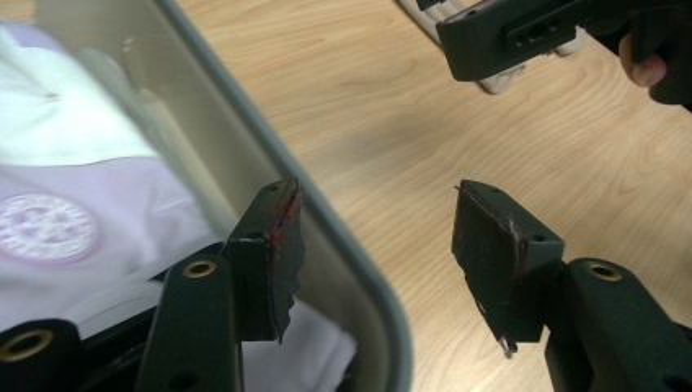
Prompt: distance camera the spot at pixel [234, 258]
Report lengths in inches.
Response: 2.7 in

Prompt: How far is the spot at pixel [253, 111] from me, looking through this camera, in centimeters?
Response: 15.6 cm

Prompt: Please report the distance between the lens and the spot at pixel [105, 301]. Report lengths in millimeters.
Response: 99 mm

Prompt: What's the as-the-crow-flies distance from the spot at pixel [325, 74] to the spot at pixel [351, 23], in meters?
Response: 0.090 m

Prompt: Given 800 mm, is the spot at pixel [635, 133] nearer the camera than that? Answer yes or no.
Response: yes

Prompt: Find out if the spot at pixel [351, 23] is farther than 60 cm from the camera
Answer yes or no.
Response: no

